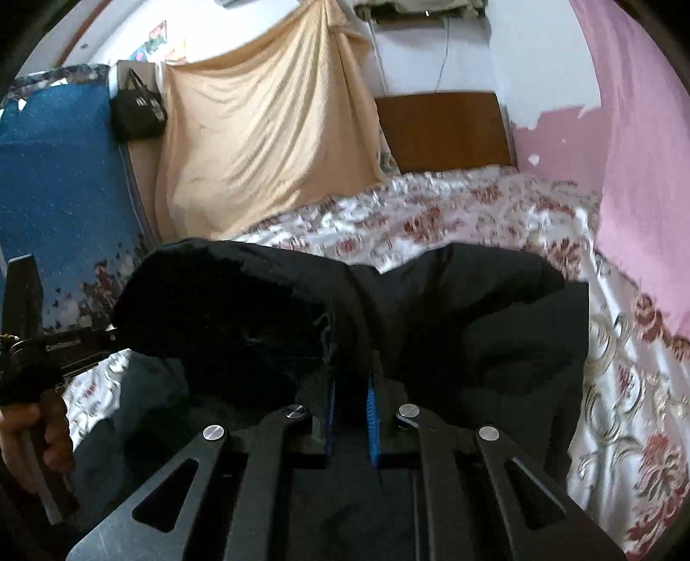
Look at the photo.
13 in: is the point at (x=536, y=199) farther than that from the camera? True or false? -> True.
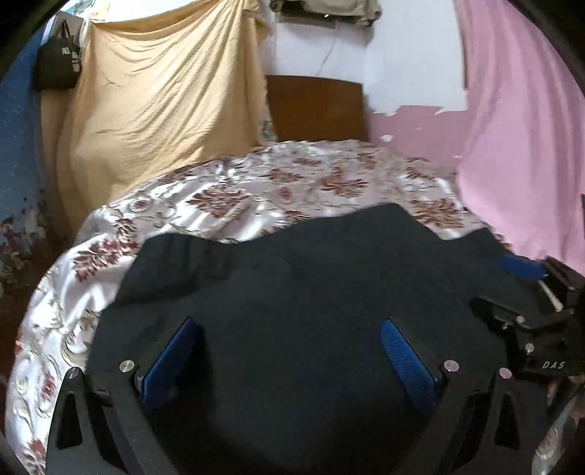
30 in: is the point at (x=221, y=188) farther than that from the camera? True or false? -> False.
